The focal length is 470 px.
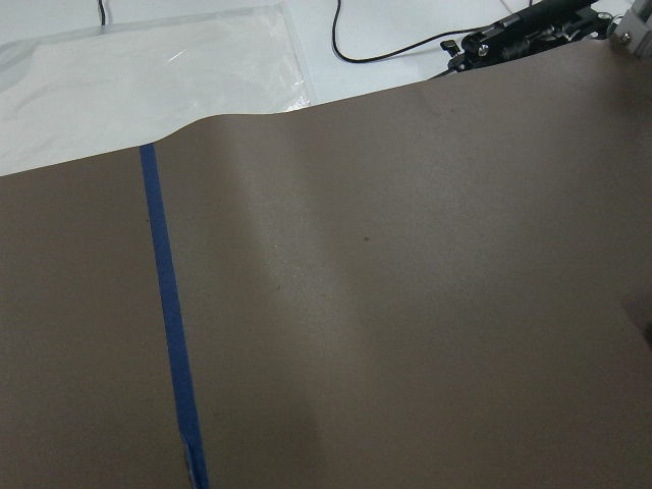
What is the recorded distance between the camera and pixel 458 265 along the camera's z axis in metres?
0.28

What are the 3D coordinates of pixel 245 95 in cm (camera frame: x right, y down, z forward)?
(-8.5, -15.9, 49.6)

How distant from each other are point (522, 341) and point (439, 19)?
0.44 meters

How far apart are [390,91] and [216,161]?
138 millimetres

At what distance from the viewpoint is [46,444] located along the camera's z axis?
237 millimetres

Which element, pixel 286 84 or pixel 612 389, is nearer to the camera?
pixel 612 389

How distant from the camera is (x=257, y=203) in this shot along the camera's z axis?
305 mm

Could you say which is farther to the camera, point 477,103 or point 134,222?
point 477,103

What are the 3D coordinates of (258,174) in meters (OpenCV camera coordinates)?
(-0.046, -0.048, 0.316)

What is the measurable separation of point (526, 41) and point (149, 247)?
1.353ft

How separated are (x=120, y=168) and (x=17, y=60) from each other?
32.5 cm

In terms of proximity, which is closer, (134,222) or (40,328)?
(40,328)

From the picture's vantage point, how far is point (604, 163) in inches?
12.49

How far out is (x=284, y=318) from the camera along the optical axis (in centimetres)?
26.7

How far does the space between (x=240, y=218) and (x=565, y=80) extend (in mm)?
263

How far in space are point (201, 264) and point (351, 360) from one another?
0.11 metres

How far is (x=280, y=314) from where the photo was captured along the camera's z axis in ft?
0.88

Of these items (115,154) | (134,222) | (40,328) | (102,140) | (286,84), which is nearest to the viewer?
(40,328)

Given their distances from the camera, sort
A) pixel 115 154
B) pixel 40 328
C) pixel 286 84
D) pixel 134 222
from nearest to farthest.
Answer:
pixel 40 328, pixel 134 222, pixel 115 154, pixel 286 84

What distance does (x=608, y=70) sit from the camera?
35.9 centimetres

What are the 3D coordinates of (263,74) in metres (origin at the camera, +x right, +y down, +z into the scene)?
(-0.068, -0.186, 0.511)

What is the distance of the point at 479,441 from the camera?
0.23m

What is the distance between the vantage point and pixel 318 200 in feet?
1.00
